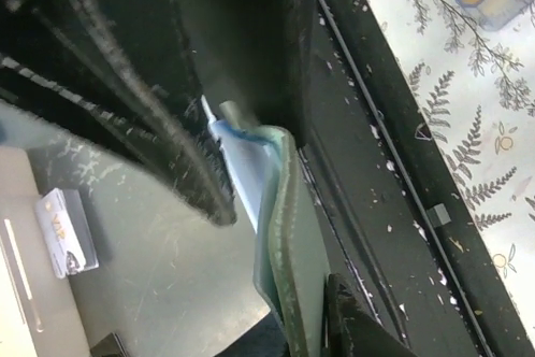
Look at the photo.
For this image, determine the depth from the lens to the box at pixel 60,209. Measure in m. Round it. 0.48 metres
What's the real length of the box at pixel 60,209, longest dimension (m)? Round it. 0.09 metres
